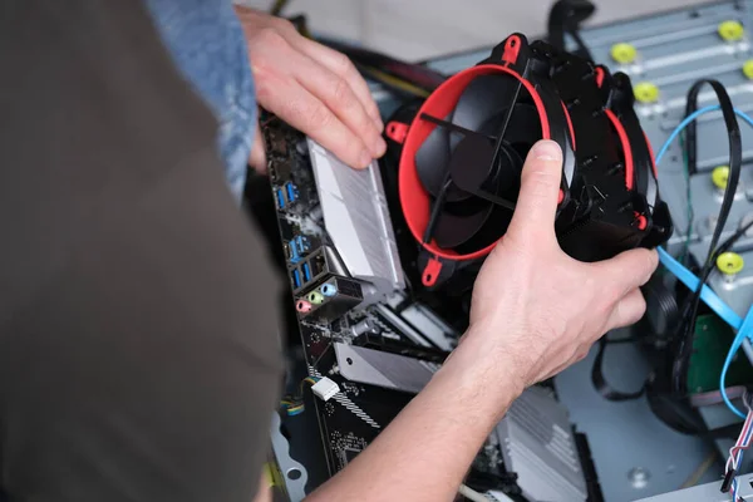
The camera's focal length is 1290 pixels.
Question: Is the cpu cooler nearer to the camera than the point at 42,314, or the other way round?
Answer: the point at 42,314

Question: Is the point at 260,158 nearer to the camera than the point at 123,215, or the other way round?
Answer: the point at 123,215

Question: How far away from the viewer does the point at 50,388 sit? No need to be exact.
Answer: around 457 millimetres

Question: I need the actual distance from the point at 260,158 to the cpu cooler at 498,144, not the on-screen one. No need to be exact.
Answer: around 156 millimetres

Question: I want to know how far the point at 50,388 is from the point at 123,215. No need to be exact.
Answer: around 68 millimetres

